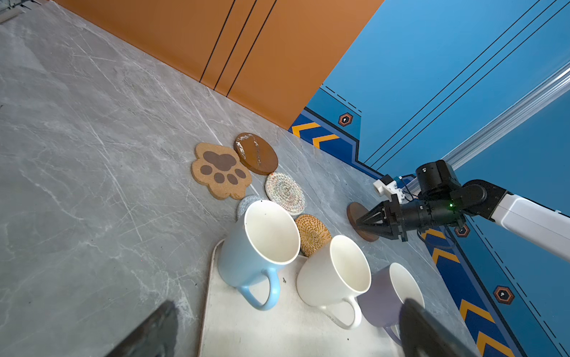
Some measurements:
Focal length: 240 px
Measure how much further back pixel x=341, y=127 is relative to pixel x=227, y=124. -> 0.203 meters
What's the length of the vector from pixel x=401, y=287 to pixel x=272, y=269? -> 0.327 meters
Estimate depth: pixel x=402, y=87. -> 0.689 meters
Between pixel x=401, y=287 and pixel x=272, y=269, which is at greater depth? -> pixel x=401, y=287
Give me the range from the camera to pixel x=375, y=12. -> 0.547 meters
Find the real distance, not the image one, between pixel x=173, y=84 and pixel x=227, y=124. -> 0.137 meters
i need the depth for pixel x=173, y=84 -> 0.530 meters
